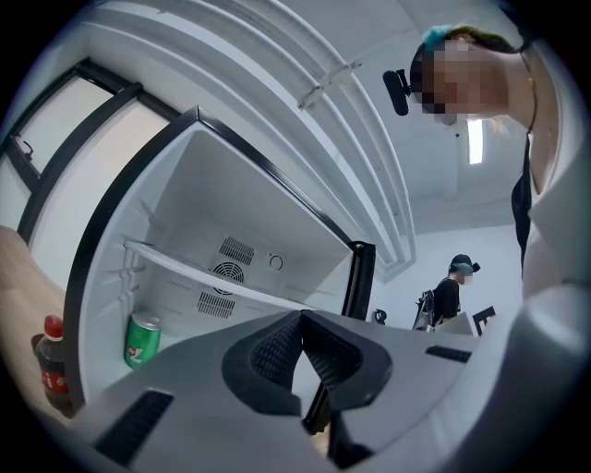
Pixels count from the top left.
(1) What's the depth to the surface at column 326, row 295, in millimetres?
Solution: 307 millimetres
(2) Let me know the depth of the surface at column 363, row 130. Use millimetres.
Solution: 717 millimetres
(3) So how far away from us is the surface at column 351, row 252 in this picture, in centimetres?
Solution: 31.9 centimetres
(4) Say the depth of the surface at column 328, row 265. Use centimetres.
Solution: 34.3 centimetres
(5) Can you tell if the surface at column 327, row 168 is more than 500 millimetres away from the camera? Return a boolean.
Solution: true
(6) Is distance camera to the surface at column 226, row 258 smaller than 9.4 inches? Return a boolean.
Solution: false
